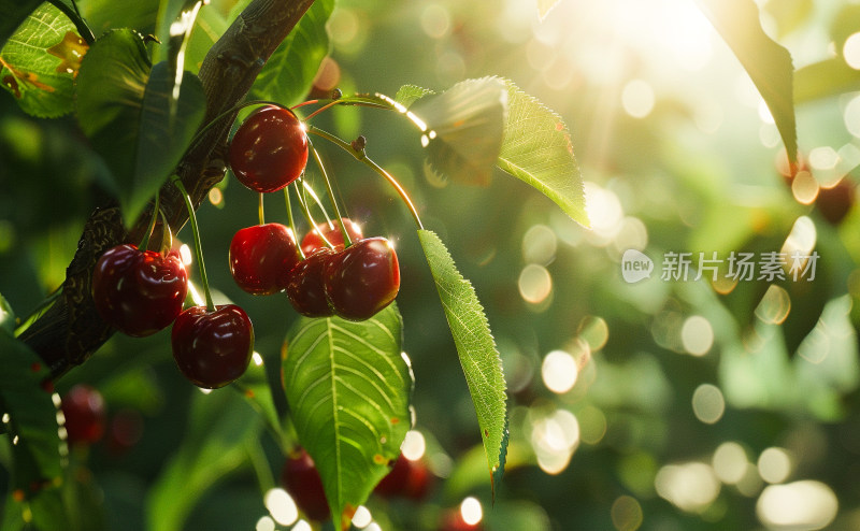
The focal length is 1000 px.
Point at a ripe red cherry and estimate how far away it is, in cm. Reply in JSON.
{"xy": [139, 289], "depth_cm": 24.1}
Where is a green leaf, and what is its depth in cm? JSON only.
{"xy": [472, 350], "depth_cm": 26.7}
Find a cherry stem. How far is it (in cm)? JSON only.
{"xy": [196, 240], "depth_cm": 26.2}
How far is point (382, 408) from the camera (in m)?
0.299
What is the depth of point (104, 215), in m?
0.256
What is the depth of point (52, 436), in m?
0.243
